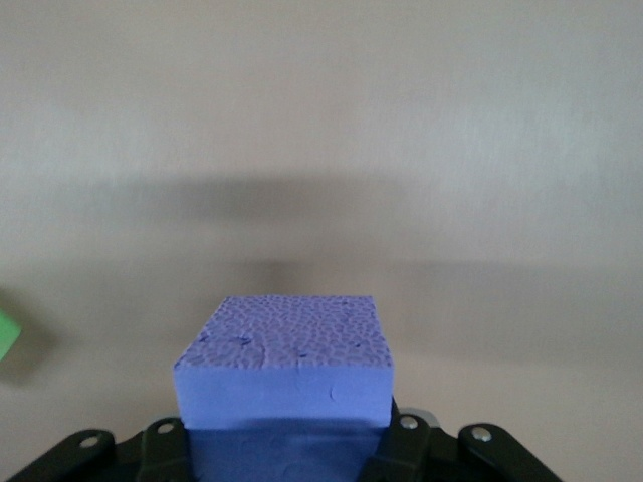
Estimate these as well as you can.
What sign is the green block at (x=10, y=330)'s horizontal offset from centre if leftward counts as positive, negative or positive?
positive
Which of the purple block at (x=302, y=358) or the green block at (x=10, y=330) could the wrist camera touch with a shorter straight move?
the purple block
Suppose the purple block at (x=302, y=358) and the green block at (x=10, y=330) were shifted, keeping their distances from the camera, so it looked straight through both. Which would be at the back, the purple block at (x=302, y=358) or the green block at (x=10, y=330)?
the green block
